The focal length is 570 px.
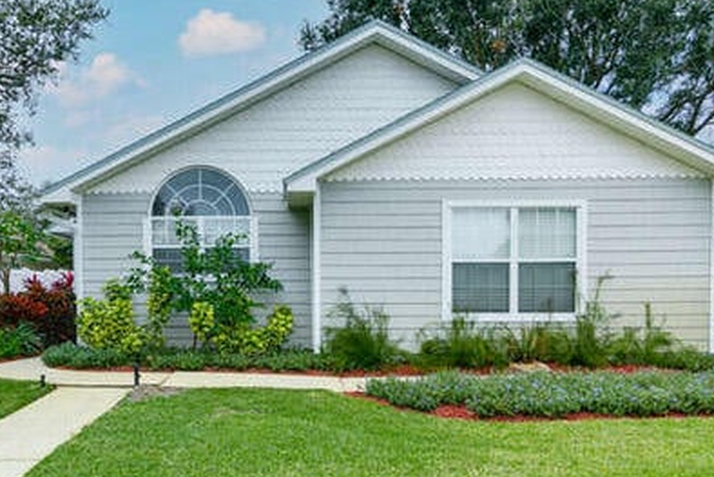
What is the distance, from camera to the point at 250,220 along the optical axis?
1010cm

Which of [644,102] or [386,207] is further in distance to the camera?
[644,102]

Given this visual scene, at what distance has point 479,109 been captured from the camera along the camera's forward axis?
900cm

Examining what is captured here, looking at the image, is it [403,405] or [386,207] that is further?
[386,207]

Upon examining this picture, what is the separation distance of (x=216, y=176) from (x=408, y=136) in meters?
3.52

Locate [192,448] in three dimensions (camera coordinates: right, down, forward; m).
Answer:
(-1.36, 1.76, 4.65)

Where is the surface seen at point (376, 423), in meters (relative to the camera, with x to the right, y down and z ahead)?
(0.19, 1.86, 5.59)

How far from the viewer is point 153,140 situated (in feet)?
32.1

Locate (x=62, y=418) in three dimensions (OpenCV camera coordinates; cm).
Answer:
(-308, 188, 588)

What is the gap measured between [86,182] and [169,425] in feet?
19.0

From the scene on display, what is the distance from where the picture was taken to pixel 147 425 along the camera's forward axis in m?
5.40

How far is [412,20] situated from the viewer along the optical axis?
17534 mm

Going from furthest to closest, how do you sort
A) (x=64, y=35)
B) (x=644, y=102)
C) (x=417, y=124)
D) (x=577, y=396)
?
(x=644, y=102) > (x=64, y=35) > (x=417, y=124) > (x=577, y=396)

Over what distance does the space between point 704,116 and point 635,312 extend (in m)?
12.1

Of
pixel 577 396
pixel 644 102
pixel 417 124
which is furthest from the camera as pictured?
pixel 644 102

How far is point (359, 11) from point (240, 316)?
1189 cm

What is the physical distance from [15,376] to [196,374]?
8.43 feet

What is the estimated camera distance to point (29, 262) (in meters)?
13.2

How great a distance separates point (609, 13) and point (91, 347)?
1502 cm

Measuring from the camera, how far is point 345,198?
29.6 ft

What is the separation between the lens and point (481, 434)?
525 centimetres

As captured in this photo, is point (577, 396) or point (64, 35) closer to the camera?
point (577, 396)

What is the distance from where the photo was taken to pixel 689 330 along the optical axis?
348 inches
